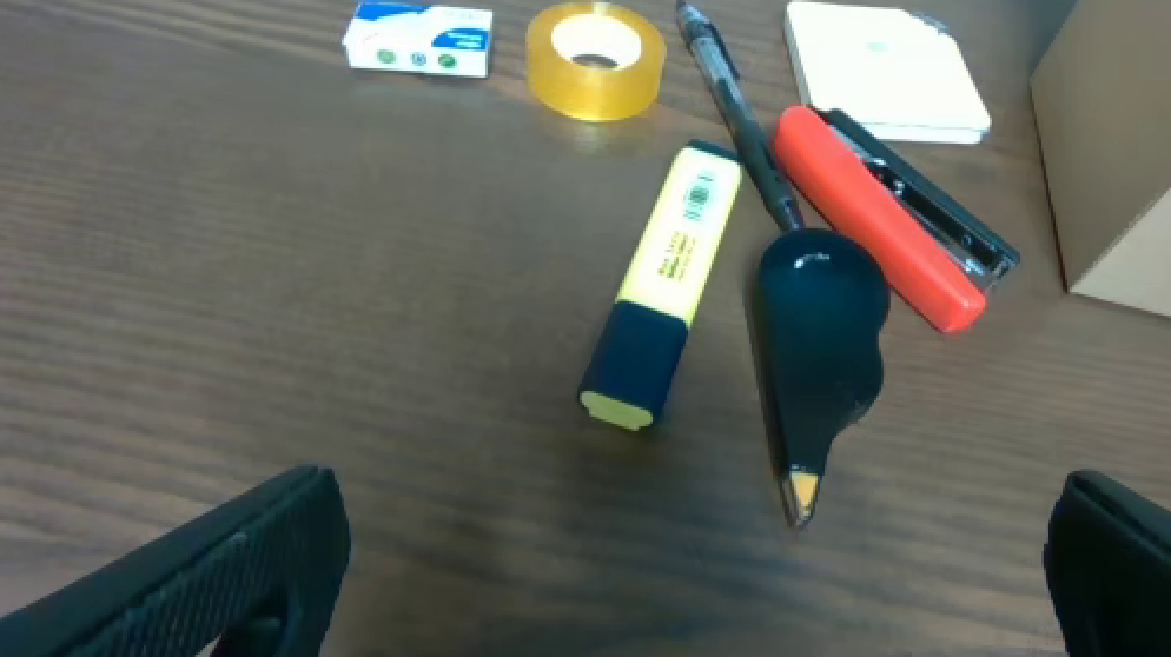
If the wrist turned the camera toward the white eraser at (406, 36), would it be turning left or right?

Left

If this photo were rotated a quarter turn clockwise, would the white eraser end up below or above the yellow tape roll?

Above

